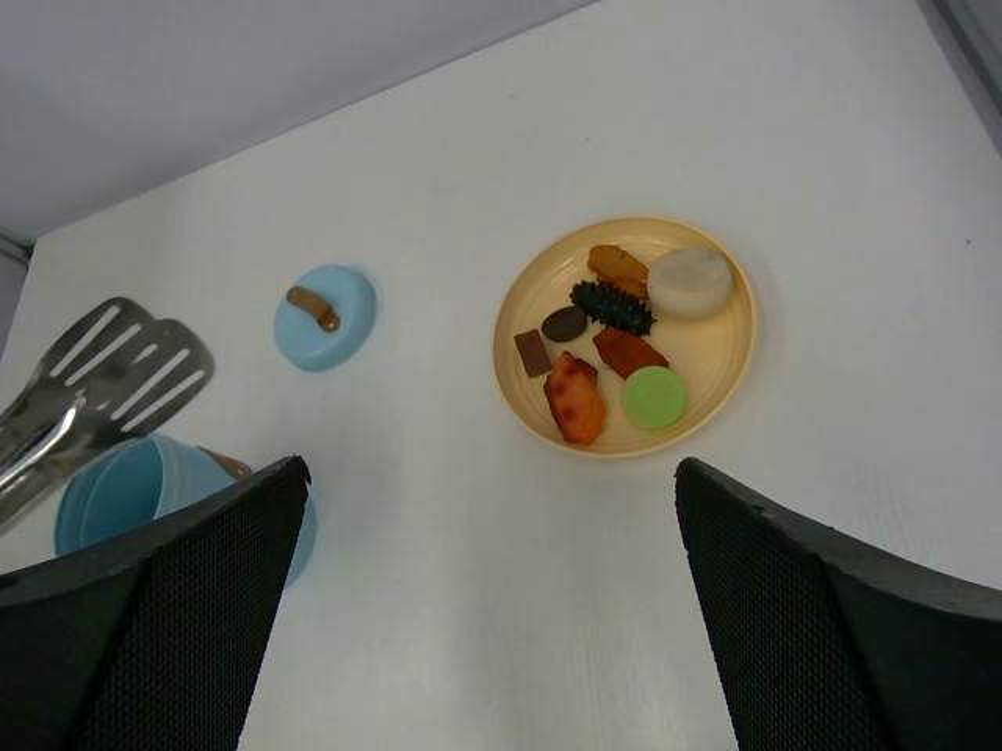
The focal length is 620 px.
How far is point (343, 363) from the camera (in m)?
0.58
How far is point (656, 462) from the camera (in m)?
0.43
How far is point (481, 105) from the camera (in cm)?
64.4
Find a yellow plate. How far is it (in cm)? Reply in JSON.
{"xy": [708, 352], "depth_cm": 44.6}
